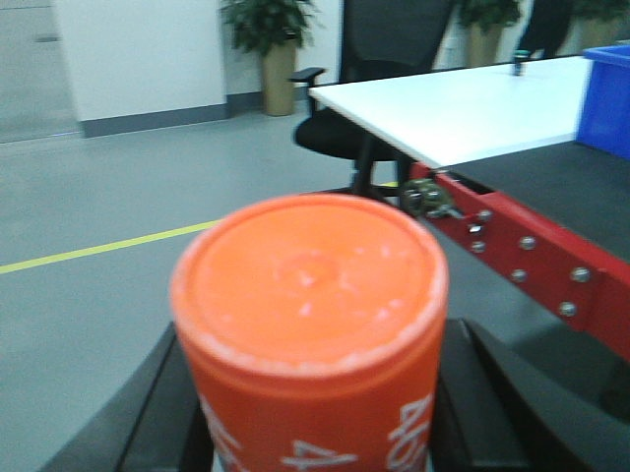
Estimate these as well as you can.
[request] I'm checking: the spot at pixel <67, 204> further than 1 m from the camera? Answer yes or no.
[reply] yes
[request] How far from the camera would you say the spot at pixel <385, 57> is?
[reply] 2.01 m
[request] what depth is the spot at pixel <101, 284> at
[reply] 1.87 m
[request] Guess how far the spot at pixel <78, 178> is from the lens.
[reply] 2.79 m
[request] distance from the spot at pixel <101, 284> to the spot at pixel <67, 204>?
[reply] 0.83 m
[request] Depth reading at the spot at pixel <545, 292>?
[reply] 0.65 m
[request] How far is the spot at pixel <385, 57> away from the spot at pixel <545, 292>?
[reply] 1.56 m
